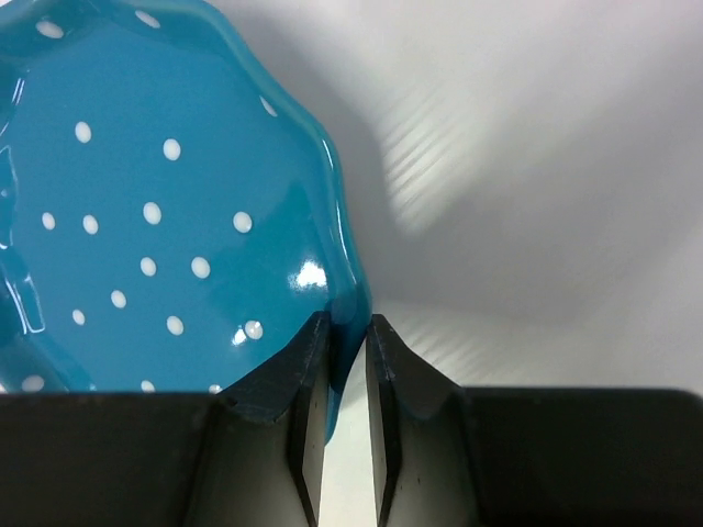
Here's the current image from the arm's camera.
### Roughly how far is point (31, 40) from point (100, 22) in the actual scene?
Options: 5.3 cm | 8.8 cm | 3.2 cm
3.2 cm

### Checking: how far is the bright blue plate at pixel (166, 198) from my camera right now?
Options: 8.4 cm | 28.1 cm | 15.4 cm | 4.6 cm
15.4 cm

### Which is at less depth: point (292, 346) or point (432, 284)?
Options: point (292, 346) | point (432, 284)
point (292, 346)

